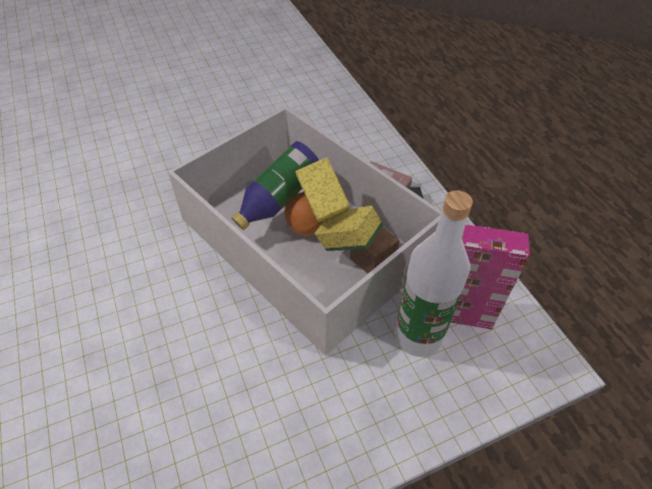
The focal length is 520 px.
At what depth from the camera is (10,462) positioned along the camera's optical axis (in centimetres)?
68.3

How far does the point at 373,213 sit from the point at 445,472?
0.883m

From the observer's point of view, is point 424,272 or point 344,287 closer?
point 424,272

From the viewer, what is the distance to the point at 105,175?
102.5 centimetres

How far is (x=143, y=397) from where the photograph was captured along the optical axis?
739 millimetres

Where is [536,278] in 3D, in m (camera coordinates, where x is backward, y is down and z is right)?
(-1.760, 0.116, 0.715)

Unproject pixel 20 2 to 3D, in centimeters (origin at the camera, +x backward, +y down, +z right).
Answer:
(-146.5, -68.4, -86.3)

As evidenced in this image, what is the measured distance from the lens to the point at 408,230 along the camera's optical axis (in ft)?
2.928

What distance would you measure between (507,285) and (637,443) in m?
1.035

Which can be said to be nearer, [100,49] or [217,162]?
[217,162]

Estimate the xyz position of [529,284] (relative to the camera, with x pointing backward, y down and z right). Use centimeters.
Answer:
(-174.3, 13.5, 68.4)

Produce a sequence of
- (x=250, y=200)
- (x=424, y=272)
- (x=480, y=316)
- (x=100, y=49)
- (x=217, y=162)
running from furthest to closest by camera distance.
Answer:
(x=100, y=49) → (x=217, y=162) → (x=250, y=200) → (x=480, y=316) → (x=424, y=272)

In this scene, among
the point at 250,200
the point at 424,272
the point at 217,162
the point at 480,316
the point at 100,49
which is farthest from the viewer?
the point at 100,49

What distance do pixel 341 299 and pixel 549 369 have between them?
33.8cm

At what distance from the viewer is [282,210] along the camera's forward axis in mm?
966

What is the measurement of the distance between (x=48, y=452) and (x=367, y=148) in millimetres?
770

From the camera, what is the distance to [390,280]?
31.36 inches

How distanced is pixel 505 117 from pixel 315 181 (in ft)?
5.827

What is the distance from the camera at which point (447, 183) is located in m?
2.045

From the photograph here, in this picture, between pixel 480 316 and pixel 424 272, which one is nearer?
pixel 424 272

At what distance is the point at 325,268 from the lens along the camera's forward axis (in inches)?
34.75

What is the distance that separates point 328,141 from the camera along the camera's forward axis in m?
0.922

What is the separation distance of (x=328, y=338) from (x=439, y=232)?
0.804 ft
